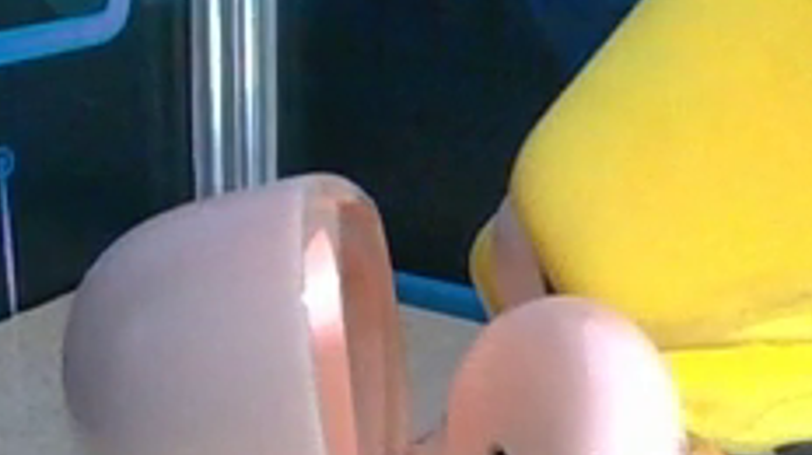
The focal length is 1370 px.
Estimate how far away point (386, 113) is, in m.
0.840
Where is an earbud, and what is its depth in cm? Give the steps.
Location: (565, 418)
Opposite edges: (449, 404), (677, 404)
Apparent size = 677 - 449 = 228 px
Real size: about 1.1 cm
Depth = focal length * real size / apparent size = 1370 * 1.1 / 228 = 6.6 cm
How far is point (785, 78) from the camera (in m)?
0.081
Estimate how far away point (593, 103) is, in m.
0.086
